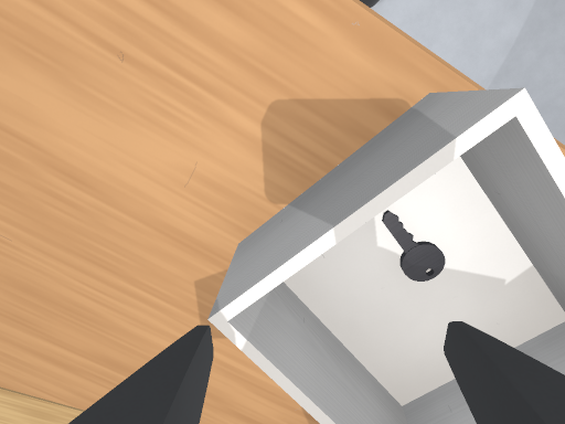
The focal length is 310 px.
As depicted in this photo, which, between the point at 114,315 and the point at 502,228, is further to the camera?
the point at 114,315

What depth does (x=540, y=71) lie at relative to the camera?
2.613 feet

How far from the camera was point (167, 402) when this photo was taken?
0.065m

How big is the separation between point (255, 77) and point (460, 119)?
8.3cm

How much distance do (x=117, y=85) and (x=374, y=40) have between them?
0.366ft

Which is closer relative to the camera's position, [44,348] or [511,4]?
[44,348]

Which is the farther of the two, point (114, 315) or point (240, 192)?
point (114, 315)

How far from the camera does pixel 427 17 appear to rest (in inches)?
30.22

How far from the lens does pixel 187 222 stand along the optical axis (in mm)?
159

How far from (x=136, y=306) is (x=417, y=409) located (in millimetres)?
172

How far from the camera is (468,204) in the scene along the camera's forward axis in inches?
5.76

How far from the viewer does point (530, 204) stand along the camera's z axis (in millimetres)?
110

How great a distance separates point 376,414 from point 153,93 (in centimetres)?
18.4

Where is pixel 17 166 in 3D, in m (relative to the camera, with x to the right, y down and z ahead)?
(-0.129, -0.022, 0.153)

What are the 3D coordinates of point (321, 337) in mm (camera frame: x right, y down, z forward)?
(20, 63, 159)

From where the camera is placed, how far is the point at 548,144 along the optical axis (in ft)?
0.269

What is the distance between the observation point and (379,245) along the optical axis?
0.155 m
